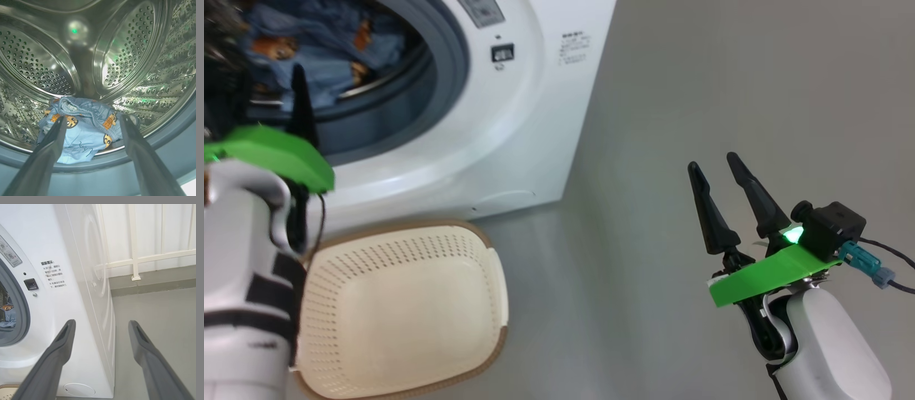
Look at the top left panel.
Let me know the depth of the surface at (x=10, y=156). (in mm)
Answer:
189 millimetres
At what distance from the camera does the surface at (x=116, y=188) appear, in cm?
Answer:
18.1 centimetres
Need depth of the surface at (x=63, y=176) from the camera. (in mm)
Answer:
202 millimetres
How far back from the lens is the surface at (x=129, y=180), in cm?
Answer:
18.3 centimetres
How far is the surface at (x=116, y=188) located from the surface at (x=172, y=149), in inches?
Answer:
3.7 inches
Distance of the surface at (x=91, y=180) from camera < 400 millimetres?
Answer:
Yes
